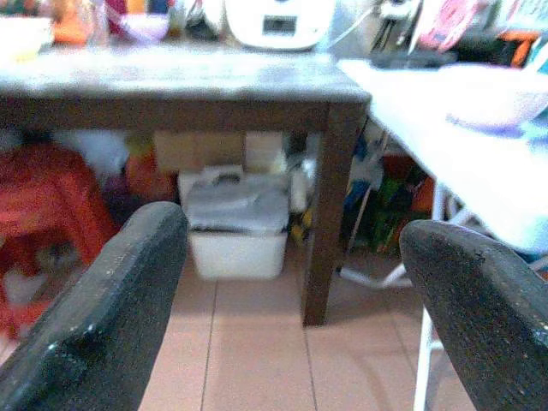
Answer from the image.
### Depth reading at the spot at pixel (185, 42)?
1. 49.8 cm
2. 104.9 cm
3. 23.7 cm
2

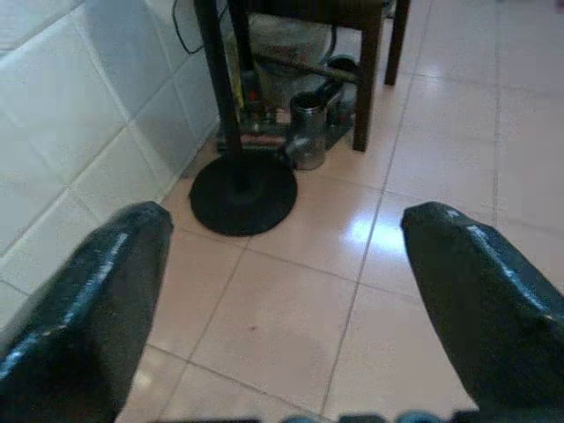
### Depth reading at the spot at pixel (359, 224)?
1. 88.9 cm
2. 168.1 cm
1

